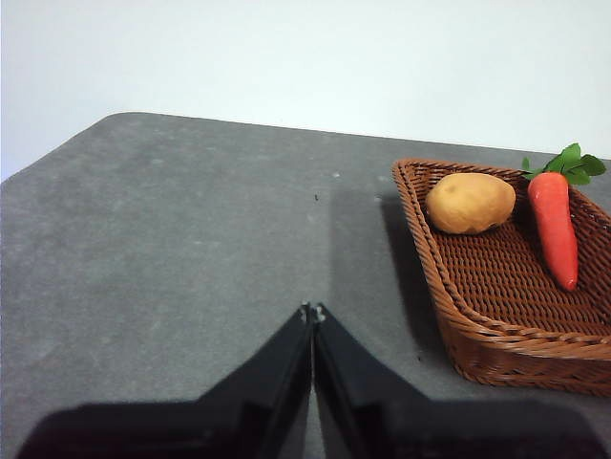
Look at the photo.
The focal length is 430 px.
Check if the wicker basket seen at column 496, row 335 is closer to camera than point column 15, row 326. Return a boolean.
true
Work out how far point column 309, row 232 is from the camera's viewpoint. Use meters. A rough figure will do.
0.44 meters or so.
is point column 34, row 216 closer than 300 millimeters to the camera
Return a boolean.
false
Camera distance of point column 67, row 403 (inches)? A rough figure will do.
It's about 10 inches away.
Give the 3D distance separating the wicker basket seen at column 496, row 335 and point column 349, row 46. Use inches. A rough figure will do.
22 inches or so.
